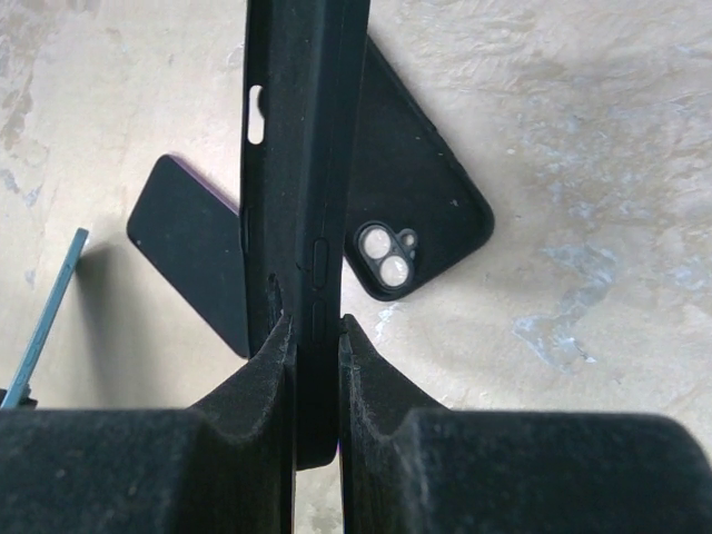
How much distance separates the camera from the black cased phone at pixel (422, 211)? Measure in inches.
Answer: Somewhere near 9.8 inches.
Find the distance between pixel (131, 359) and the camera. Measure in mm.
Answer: I'd say 349 millimetres.
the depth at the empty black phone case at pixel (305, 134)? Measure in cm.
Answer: It's 10.8 centimetres away.
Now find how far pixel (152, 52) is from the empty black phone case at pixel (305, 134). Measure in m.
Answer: Roughly 0.294 metres.
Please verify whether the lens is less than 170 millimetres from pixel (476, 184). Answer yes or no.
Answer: no
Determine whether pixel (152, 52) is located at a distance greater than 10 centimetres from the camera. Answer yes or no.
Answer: yes
